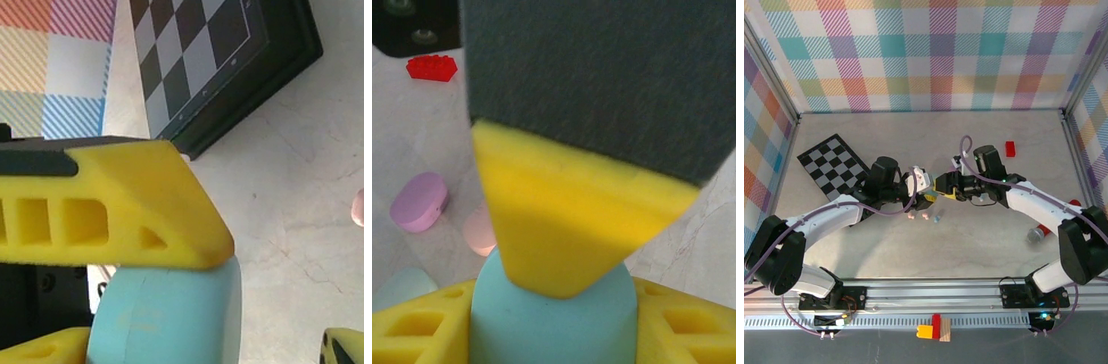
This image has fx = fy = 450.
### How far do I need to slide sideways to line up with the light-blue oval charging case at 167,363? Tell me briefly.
Approximately 0.007 meters to the left.

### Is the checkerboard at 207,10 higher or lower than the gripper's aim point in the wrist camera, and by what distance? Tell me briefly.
Shift 0.041 meters up to line up.

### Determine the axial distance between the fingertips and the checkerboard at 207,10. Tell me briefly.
Roughly 0.276 meters ahead of the tips.

